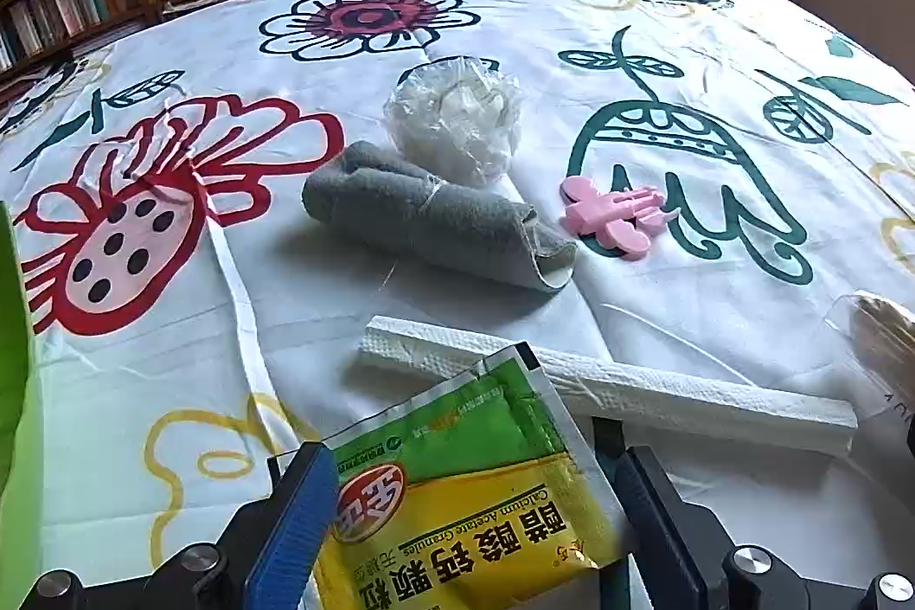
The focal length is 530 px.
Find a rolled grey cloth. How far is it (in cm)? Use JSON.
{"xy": [430, 221], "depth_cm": 15.5}
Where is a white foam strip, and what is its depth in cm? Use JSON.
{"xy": [611, 385], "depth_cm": 12.8}
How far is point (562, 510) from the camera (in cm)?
10.4
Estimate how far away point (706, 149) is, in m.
0.212
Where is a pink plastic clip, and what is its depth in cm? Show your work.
Position in the image: (611, 216)
Edge pixels: (560, 187), (661, 233)
Apparent span = √((661 - 560)² + (233 - 187)²) = 111 px
Actual span ≈ 4.0 cm
Depth = focal length · actual span / apparent span = 530 · 4.0 / 111 = 19.1 cm
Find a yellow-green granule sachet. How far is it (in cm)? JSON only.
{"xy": [464, 506], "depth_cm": 10.9}
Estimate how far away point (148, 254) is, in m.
0.174
